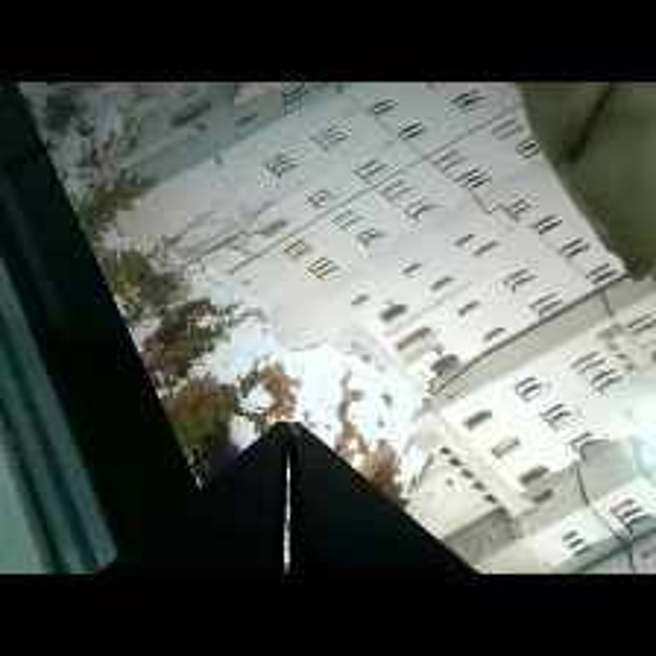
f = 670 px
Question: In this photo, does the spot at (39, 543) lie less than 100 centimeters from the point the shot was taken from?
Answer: yes

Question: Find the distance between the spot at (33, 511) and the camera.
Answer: roughly 43.6 centimeters

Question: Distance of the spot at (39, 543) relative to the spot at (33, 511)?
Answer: roughly 2.1 centimeters

